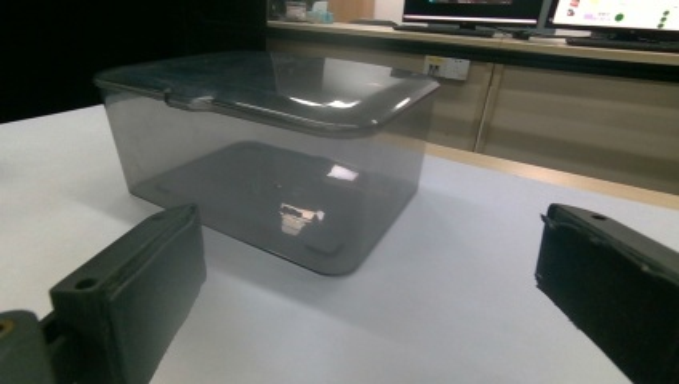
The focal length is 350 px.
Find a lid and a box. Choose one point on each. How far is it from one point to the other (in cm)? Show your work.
Lid: at (324, 96), depth ~ 20.8 cm
Box: at (274, 138), depth ~ 19.5 cm
Gap in the image plane ~ 3.8 cm
Depth gap = 20.8 - 19.5 = 1.3 cm
Distance = sqrt(gap in the image plane**2 + depth gap**2) = sqrt(3.8**2 + 1.3**2) = 4.0 cm
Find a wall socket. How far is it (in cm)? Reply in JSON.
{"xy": [442, 68], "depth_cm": 136.0}
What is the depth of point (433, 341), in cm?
18.4
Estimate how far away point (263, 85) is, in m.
0.226
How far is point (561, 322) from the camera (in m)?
0.199
